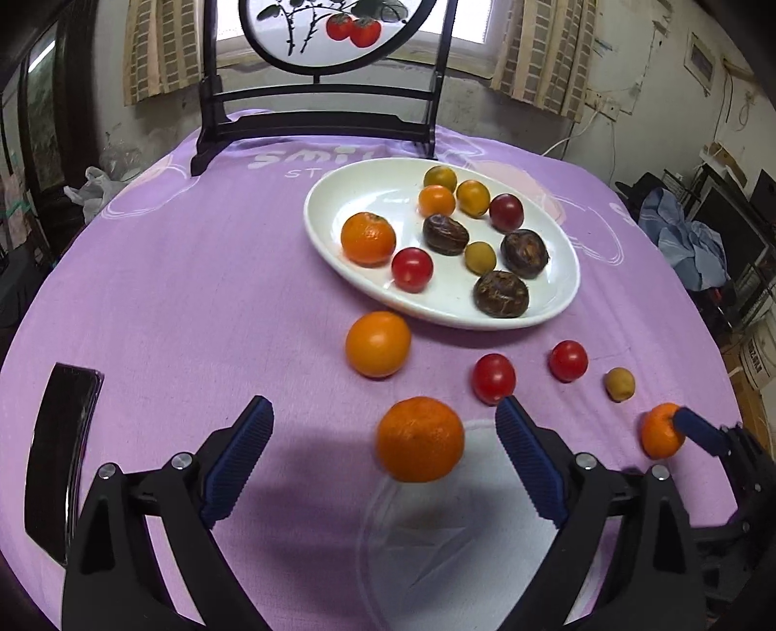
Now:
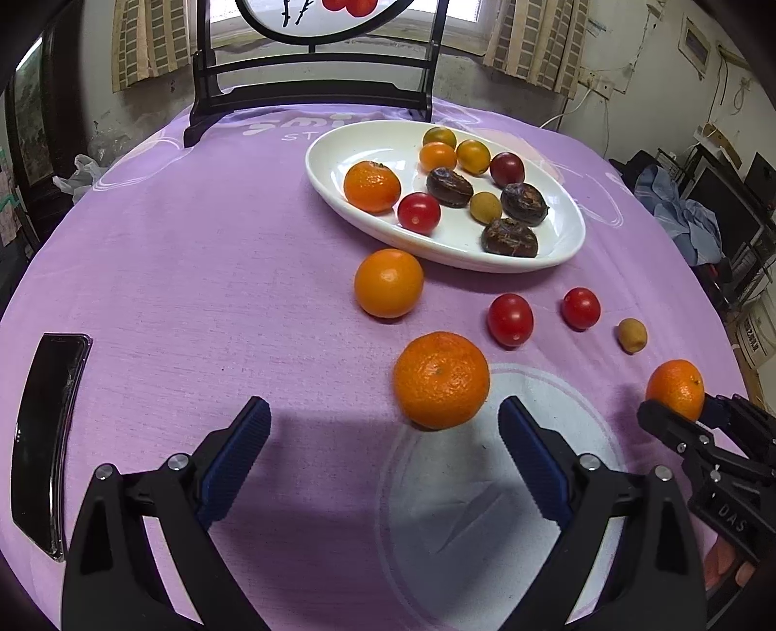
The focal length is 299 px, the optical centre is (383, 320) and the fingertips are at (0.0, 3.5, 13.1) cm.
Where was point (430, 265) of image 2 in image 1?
[420, 323]
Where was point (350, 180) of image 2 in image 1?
[346, 233]
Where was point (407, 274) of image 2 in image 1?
[394, 338]
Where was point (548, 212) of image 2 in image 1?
[544, 267]
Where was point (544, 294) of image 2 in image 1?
[533, 345]
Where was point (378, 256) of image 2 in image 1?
[368, 319]
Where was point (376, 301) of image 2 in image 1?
[365, 362]
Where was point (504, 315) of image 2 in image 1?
[486, 376]
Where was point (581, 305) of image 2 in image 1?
[568, 359]
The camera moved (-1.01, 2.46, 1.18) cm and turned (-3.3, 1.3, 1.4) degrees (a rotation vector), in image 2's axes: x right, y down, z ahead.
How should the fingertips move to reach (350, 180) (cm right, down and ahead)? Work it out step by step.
In image 1: (346, 233)
Lens distortion: too large to triangulate
Depth by eye: about 19.8 cm
Right of the camera: about -2.4 cm
Down from the camera: about -10.1 cm
Offset = (right, down, depth) - fingertips = (-2.4, -10.1, 19.8) - (0.0, 3.5, 13.1) = (-2.4, -13.6, 6.7) cm
Between the fingers? no
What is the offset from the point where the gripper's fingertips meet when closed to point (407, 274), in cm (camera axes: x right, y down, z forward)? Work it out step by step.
In image 1: (394, 338)
Lens distortion: small
With the camera's turn undone = (394, 338) rotated by (3.3, -1.3, -1.4) degrees = (387, 321)
Parallax in y = 321 - 274 = 47 px
Pixels from centre = 321 - 320 = 1 px
Depth = (focal length * move down - pixels from centre * move ahead) / parallax = (299 * 2.46 - 1 * 1.18) / 47 = (735.54 - 1.18) / 47 = 734.36 / 47 = 15.6 cm
Right of the camera = (x - centre x) * depth / focal length = (407 - 383) * 15.6 / 299 = 1.3 cm
Down from the camera = (y - centre y) * depth / focal length = (274 - 320) * 15.6 / 299 = -2.4 cm
Offset = (right, down, depth) - fingertips = (1.3, -2.4, 15.6) - (0.0, 3.5, 13.1) = (1.3, -5.9, 2.5) cm
Between the fingers? no
